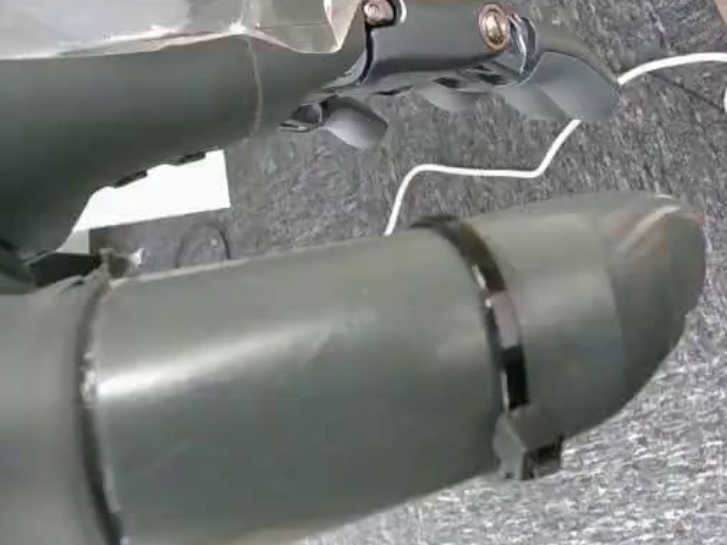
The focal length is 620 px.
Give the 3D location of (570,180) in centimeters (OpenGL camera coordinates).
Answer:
(22.9, 10.1, -65.8)

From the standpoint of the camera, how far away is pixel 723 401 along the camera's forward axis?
20.85 inches

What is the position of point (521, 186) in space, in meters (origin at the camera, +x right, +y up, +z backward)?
(0.185, 0.100, -0.704)

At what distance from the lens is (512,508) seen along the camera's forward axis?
68.9cm

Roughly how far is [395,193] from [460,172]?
0.365ft

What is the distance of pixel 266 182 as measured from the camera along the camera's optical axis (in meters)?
1.054

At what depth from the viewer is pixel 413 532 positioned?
790 millimetres

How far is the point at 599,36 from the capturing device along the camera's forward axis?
64.1 cm

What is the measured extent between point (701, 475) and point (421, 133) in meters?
0.526

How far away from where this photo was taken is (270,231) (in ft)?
3.399

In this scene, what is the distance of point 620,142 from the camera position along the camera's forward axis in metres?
0.618

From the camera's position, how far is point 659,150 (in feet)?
1.921

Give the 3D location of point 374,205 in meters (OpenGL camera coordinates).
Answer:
(0.018, 0.094, -0.874)

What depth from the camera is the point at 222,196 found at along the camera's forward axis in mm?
1148

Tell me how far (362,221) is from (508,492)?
0.413 metres

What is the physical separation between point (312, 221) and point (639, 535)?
2.030ft
